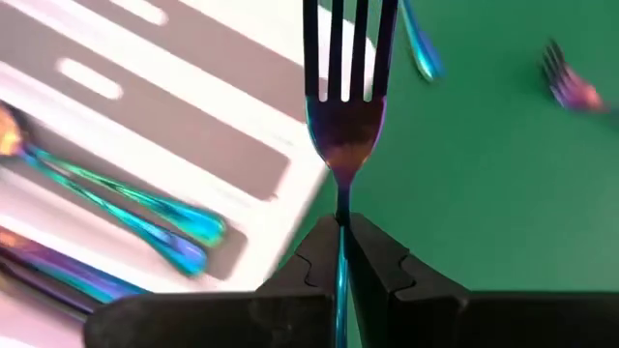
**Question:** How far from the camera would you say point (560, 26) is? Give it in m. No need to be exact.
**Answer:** 0.25 m.

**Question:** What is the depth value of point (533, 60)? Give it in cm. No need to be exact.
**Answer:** 25 cm.

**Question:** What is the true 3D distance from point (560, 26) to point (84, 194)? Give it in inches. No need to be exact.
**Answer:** 15 in.

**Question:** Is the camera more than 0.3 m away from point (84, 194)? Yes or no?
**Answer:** No.

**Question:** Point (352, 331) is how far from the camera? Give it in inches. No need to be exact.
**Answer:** 9 in.

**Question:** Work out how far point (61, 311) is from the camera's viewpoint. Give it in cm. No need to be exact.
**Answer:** 20 cm.

